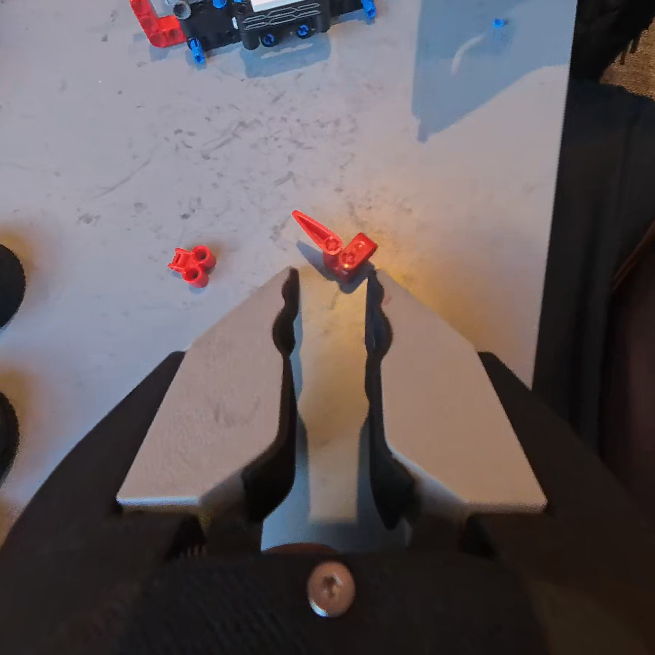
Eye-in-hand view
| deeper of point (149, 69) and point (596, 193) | point (596, 193) |
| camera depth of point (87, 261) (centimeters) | 16.3 |
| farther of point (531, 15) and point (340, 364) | point (531, 15) |
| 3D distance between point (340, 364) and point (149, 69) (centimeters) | 16.1 |
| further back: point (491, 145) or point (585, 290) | point (585, 290) |
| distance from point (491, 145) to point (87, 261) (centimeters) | 17.4 |
